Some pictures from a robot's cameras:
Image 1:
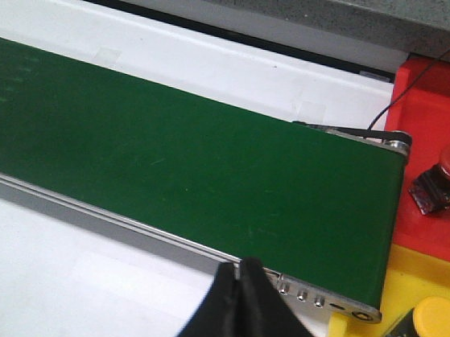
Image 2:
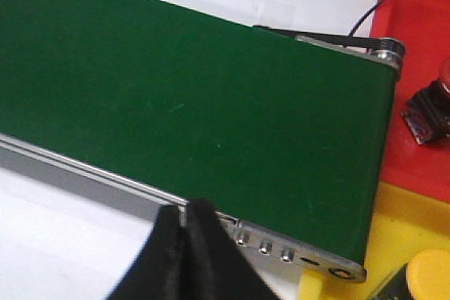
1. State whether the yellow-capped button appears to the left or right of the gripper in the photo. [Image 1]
Right
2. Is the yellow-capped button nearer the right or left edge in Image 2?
Right
